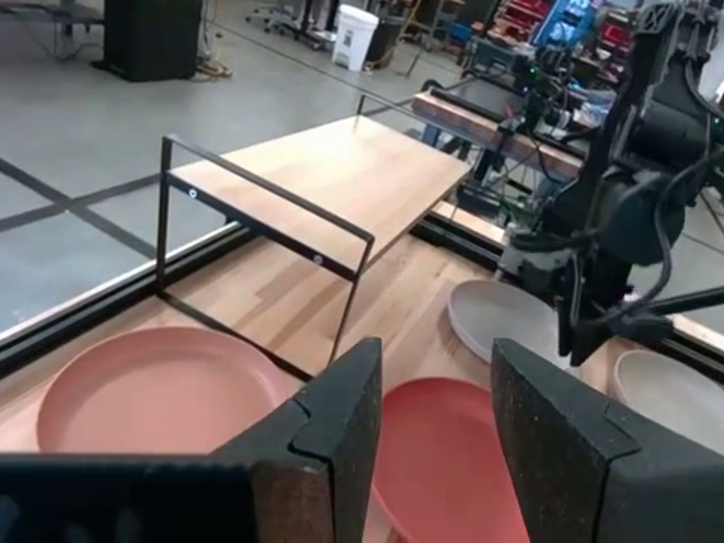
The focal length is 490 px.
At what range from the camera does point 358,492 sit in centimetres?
7.6

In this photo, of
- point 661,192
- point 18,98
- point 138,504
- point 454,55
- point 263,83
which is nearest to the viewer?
point 138,504

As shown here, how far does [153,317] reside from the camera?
502 millimetres

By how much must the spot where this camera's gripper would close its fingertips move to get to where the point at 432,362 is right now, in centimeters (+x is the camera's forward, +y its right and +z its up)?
(45.2, 6.4, -8.6)

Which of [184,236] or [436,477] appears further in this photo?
[184,236]

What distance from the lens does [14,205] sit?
6.769ft

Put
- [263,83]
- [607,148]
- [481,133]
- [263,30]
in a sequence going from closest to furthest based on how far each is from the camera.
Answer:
[607,148] → [481,133] → [263,83] → [263,30]

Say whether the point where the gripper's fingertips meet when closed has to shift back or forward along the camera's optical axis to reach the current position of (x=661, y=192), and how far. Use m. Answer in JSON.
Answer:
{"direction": "forward", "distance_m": 0.277}

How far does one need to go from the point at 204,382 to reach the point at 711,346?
76.4 cm

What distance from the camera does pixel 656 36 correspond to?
1.807 feet

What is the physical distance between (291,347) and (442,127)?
57.60 inches

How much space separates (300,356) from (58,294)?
153.6 cm

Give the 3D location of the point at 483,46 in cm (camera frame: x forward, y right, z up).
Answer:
(270.8, 68.8, 127.0)

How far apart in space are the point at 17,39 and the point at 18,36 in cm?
3.5

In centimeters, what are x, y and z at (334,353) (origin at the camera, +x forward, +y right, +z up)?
(52.4, -2.8, -8.8)

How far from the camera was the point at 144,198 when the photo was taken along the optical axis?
93.41 inches

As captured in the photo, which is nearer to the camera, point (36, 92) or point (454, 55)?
point (36, 92)

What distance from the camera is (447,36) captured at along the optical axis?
4853mm

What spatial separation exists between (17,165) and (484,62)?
236.4 centimetres

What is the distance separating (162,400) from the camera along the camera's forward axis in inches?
16.69

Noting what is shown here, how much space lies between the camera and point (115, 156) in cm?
262.5

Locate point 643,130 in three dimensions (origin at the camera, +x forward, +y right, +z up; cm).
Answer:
(43.4, 26.2, 13.1)

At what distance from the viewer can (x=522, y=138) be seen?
1.709 meters

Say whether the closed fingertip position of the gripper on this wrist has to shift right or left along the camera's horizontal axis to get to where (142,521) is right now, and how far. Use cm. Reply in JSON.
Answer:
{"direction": "left", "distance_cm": 3.5}

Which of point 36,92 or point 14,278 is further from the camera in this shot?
point 36,92

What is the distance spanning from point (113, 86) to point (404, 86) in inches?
105.68

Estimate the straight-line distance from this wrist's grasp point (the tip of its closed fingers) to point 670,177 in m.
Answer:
0.378
